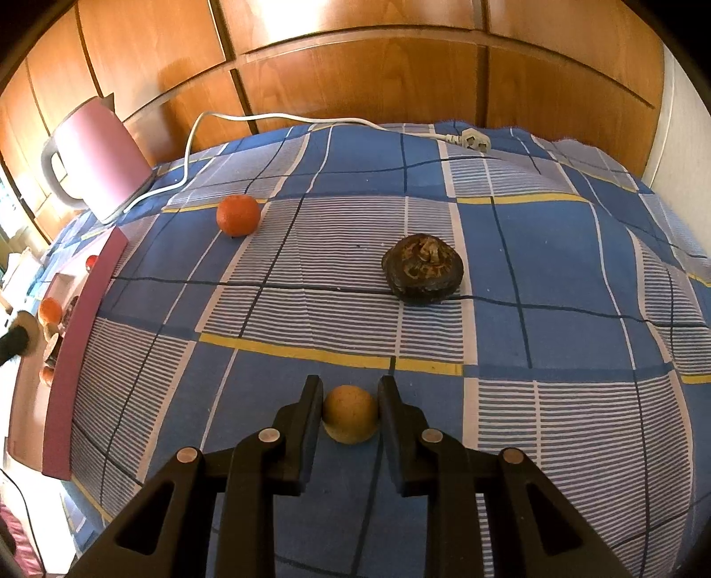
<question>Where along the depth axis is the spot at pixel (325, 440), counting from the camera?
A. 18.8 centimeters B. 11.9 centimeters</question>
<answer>B. 11.9 centimeters</answer>
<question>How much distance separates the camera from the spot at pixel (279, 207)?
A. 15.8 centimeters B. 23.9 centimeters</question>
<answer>B. 23.9 centimeters</answer>
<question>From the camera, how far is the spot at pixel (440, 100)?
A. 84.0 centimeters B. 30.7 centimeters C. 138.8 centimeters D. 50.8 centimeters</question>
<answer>B. 30.7 centimeters</answer>
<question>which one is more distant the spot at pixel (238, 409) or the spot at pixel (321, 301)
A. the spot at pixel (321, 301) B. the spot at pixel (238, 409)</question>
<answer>A. the spot at pixel (321, 301)</answer>
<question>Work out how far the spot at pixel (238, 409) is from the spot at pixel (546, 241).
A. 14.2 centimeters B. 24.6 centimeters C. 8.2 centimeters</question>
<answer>B. 24.6 centimeters</answer>
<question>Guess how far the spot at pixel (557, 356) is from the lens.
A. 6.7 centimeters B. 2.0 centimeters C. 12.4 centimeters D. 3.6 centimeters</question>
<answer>C. 12.4 centimeters</answer>
